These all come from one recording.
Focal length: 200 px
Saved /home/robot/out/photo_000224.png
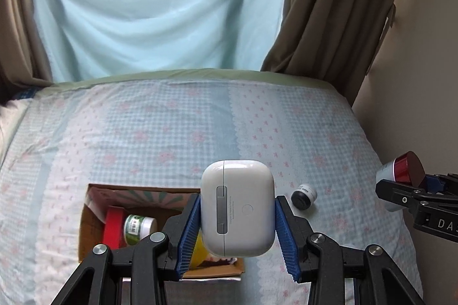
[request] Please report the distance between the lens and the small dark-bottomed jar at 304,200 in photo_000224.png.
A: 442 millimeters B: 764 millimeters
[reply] A
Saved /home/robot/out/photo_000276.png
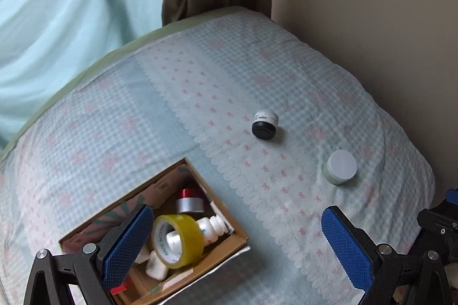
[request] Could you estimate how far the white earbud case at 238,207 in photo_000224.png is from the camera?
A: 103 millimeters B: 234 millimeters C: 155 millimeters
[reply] A
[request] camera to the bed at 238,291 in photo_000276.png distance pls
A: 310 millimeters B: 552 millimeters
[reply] A
